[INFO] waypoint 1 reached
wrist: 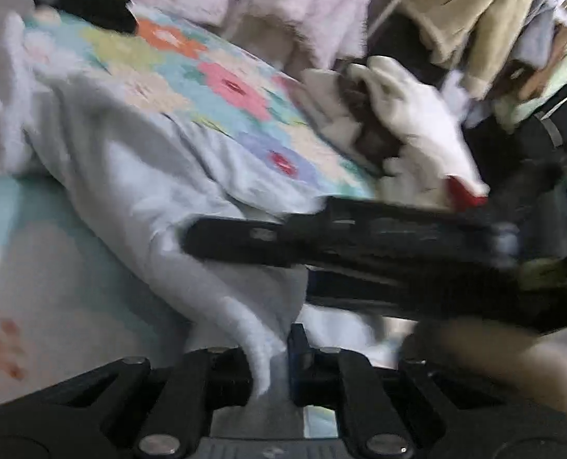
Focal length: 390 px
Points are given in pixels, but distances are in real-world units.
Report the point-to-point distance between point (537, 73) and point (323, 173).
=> 119.5 centimetres.
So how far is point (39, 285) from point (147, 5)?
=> 79.8 centimetres.
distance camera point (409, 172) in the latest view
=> 73.4 centimetres.
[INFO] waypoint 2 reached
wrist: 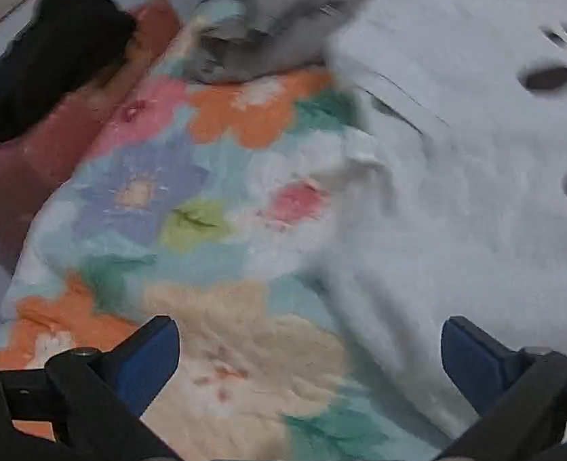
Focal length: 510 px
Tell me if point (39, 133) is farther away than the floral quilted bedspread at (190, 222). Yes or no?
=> Yes.
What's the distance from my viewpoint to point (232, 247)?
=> 41.8 centimetres.
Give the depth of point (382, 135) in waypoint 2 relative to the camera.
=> 39.4 centimetres.
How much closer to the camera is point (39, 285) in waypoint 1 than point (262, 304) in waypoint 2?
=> 14.7 centimetres.
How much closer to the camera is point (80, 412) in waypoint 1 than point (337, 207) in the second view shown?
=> 31.8 centimetres.
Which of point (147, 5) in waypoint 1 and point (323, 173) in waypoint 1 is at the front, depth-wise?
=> Point (323, 173) in waypoint 1.
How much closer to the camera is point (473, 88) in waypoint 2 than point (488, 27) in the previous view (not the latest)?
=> 69.5 centimetres.
